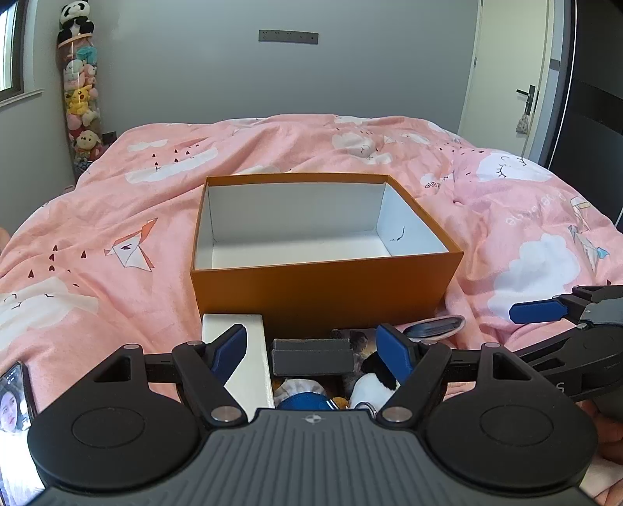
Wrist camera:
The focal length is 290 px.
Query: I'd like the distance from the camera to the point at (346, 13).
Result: 1.033 meters
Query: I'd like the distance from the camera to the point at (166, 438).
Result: 0.047 meters
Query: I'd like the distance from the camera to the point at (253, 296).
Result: 0.249 meters
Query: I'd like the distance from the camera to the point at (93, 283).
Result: 0.301 meters
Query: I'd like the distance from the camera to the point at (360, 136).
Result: 0.589 meters
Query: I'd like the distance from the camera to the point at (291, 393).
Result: 0.215 meters
